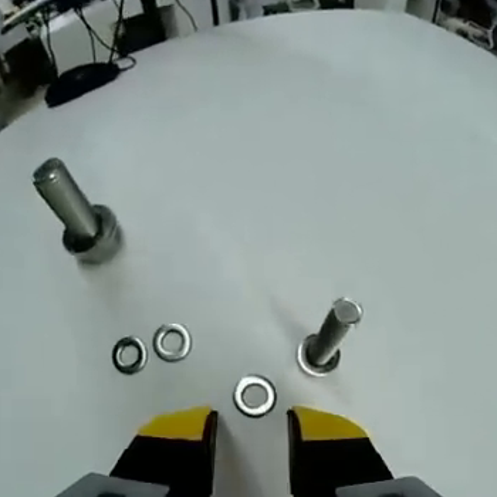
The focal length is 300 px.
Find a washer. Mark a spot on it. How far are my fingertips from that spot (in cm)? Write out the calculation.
Where the fingertips would meet: at (265, 399), depth ≈ 12.8 cm
Washer: at (250, 381), depth ≈ 13.0 cm
Ahead = object depth − fingertip depth = 13.0 − 12.8 = 0.2 cm
Right of the fingertips ≈ -0.7 cm
Down from the fingertips ≈ -0.8 cm
Distance = √(ahead² + right² + down²) = √(0.2² + (-0.7)² + (-0.8)²) = 1.1 cm
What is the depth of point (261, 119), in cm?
22.2
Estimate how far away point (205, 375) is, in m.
0.13
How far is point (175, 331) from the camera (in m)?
0.14
